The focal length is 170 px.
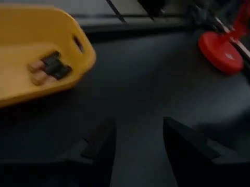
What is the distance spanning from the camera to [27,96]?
0.183m

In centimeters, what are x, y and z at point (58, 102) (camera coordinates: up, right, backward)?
(-1.2, -8.9, -22.5)

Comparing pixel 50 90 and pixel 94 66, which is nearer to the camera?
pixel 50 90

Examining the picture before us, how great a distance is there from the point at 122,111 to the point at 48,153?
0.118 m

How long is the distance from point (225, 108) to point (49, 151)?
0.377m

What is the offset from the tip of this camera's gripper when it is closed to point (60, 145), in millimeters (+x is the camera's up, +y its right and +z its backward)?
(-42, -84, -88)

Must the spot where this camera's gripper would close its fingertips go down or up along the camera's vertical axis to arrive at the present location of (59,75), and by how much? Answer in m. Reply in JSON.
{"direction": "up", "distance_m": 0.044}

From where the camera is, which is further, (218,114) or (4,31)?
(218,114)

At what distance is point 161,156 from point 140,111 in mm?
74

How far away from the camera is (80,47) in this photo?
24.5 centimetres

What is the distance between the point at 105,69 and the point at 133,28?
0.139m

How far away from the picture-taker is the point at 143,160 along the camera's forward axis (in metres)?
0.234

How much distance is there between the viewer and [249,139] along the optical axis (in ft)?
1.216

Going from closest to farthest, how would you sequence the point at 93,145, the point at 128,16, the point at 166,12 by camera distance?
the point at 93,145 < the point at 128,16 < the point at 166,12

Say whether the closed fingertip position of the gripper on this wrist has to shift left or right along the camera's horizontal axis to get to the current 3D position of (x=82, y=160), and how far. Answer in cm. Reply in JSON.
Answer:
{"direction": "left", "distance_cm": 2.2}

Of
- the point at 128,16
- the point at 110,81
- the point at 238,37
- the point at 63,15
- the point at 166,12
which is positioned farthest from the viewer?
the point at 166,12

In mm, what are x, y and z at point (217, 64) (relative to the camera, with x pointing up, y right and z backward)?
(79, 254, -467)

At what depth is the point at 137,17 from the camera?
2.133 metres

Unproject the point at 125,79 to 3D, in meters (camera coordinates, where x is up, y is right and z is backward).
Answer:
(0.025, 0.001, -0.301)

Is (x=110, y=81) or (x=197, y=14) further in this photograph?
(x=197, y=14)

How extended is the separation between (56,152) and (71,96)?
3.07 inches

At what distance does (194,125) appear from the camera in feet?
1.041

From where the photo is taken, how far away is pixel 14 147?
0.177 m

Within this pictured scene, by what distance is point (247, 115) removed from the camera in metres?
0.417

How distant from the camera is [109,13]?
74.88 inches

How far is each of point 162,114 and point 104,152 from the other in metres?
0.239

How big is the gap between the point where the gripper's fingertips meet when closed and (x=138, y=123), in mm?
156
